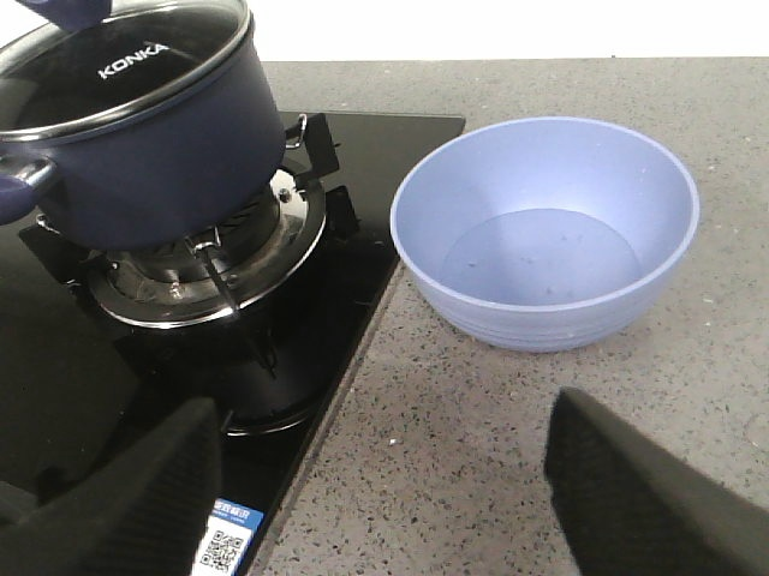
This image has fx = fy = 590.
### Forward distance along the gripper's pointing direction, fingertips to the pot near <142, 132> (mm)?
205 millimetres

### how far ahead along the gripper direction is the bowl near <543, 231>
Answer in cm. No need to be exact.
25 centimetres

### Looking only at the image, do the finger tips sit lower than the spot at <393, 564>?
no

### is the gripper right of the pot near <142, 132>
yes

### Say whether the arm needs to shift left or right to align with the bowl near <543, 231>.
right

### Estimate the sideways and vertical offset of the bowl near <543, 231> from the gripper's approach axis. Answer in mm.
right by 99 millimetres and down by 32 millimetres

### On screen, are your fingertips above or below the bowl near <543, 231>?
below

